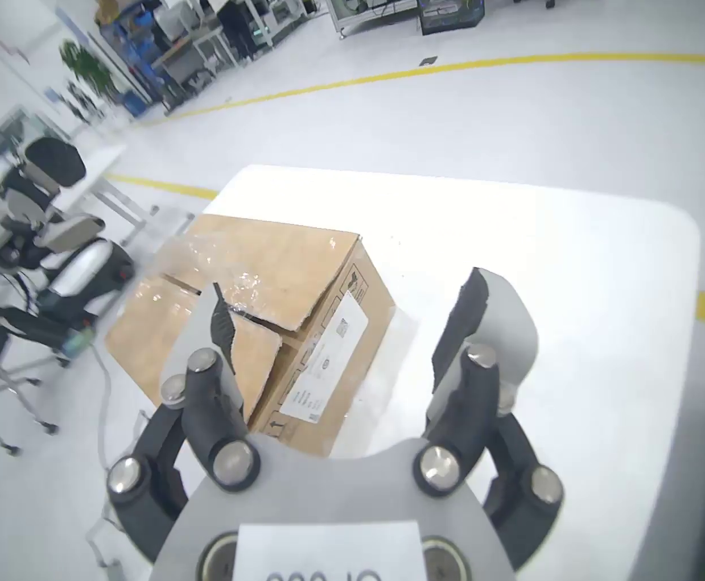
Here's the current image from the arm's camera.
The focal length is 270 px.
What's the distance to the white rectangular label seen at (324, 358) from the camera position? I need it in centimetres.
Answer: Looks like 28.5 cm.
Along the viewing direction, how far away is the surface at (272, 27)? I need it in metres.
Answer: 3.748 m from the camera.
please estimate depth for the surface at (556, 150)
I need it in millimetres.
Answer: 1154 mm from the camera.
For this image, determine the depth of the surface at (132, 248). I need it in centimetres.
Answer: 224.2 cm.
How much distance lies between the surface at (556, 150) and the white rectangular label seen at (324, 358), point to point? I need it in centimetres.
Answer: 144.8 cm or so.
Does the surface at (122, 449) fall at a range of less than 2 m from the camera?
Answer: Yes
